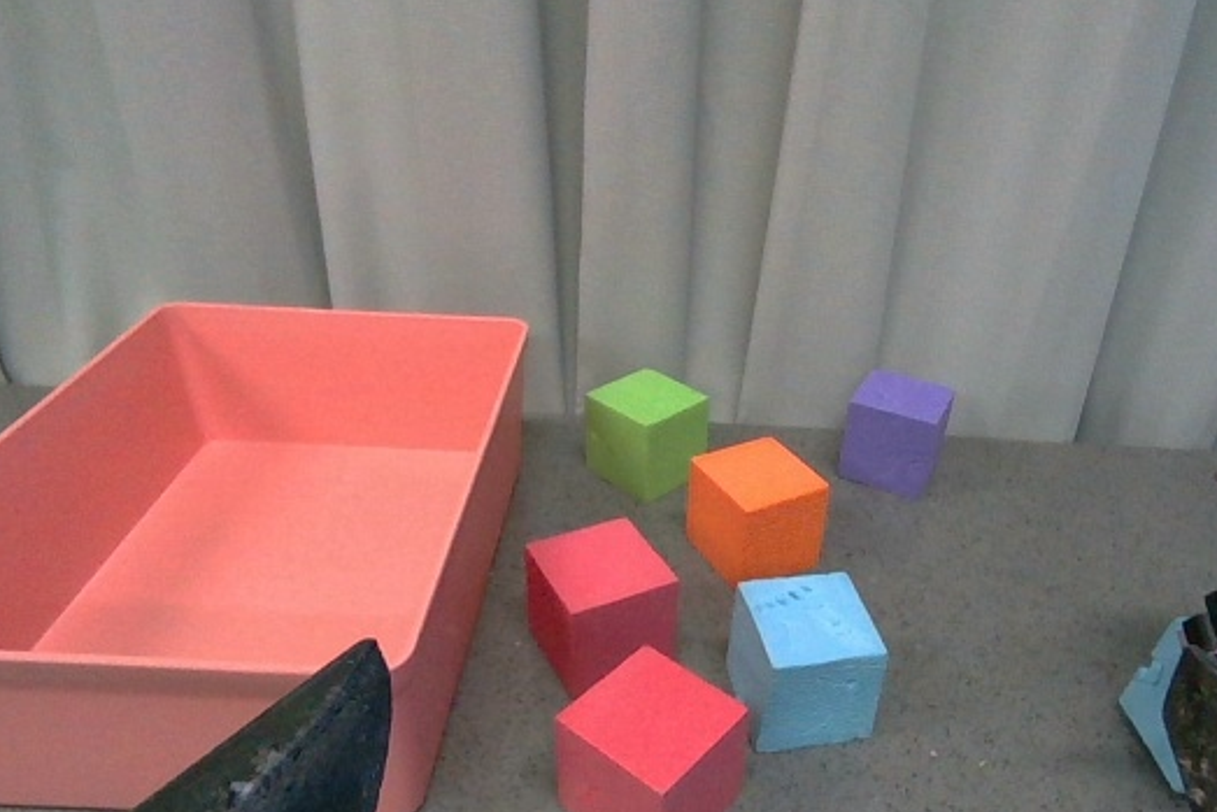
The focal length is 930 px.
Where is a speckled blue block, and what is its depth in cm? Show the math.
Location: (808, 664)
Edge pixels: (796, 575), (817, 745)
Size in the image = √((817 - 796)² + (745 - 575)²) = 171 px
Real size ≈ 8.4 cm
Depth = focal length · real size / size in the image = 930 · 8.4 / 171 = 45.7 cm
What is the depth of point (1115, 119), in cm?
59.3
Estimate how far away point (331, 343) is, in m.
0.623
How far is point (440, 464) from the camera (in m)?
0.650
